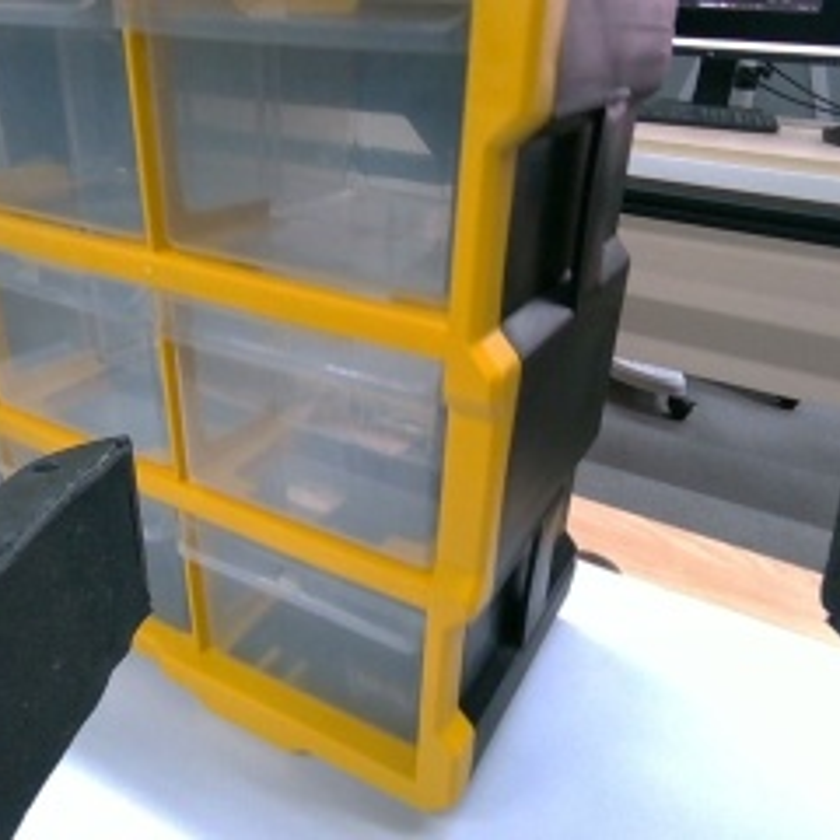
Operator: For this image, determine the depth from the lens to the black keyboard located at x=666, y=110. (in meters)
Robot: 1.524 meters
